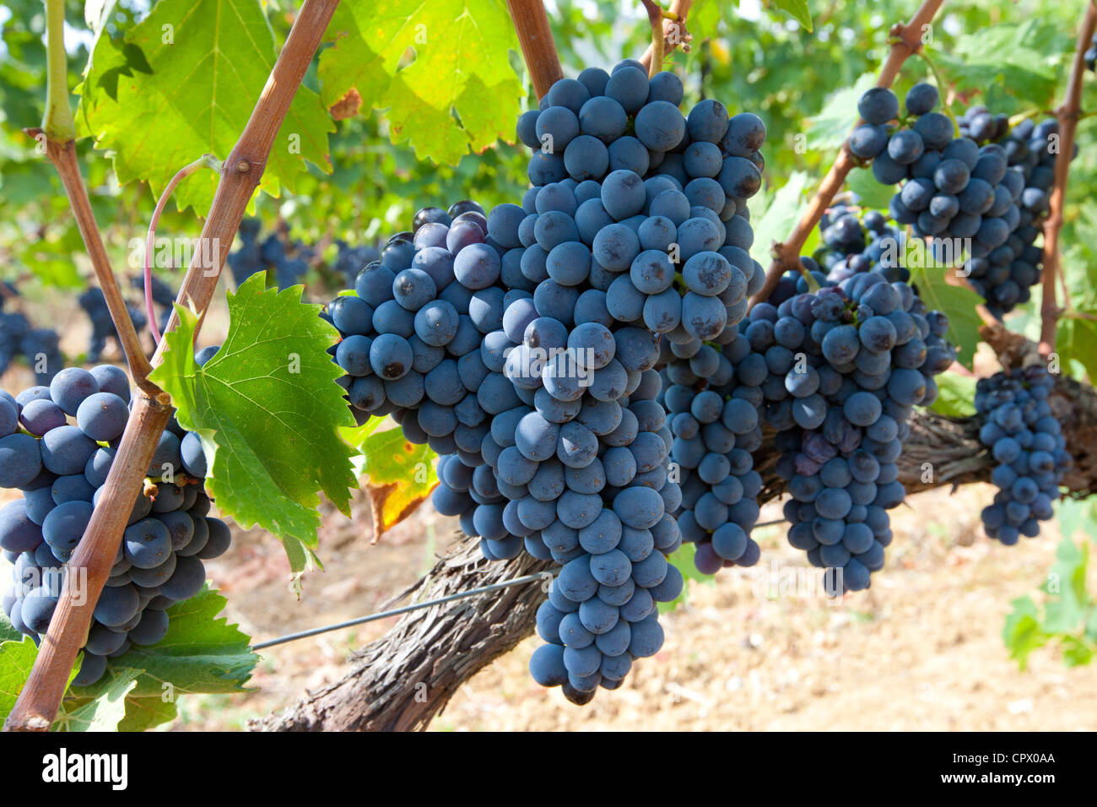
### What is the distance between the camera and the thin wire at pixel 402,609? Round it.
49 centimeters.

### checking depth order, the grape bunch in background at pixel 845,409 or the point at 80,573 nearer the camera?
The point at 80,573.

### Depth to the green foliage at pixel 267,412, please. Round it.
38 centimeters.

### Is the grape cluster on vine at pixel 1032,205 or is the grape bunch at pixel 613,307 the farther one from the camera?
The grape cluster on vine.

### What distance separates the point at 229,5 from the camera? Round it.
46 centimeters.

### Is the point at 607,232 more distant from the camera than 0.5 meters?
No.

